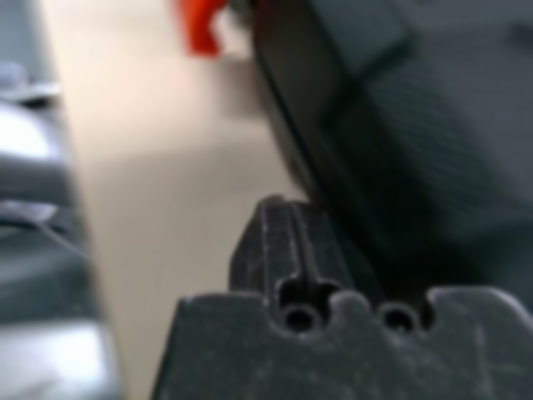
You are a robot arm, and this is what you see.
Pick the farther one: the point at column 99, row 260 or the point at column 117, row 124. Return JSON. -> {"value": "point at column 117, row 124"}
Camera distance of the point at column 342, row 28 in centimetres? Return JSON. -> {"value_cm": 7.4}
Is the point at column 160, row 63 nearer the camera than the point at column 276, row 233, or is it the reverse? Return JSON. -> {"value": "point at column 276, row 233"}
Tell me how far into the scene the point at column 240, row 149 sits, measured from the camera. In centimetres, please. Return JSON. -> {"value_cm": 11.9}
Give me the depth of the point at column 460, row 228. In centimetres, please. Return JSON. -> {"value_cm": 6.3}
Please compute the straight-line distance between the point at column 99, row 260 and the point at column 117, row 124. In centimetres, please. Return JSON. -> {"value_cm": 5.2}
